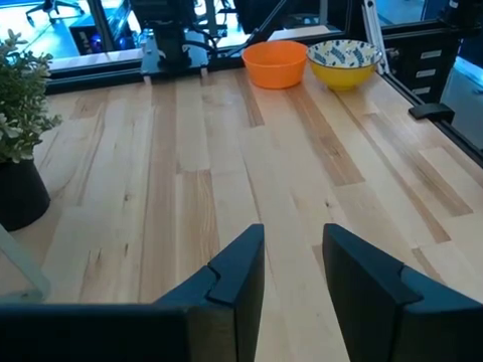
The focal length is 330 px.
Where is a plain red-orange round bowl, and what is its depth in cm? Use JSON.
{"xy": [276, 53], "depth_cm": 61.9}
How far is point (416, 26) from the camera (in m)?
0.699
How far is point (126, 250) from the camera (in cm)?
32.6
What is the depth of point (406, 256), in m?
0.303
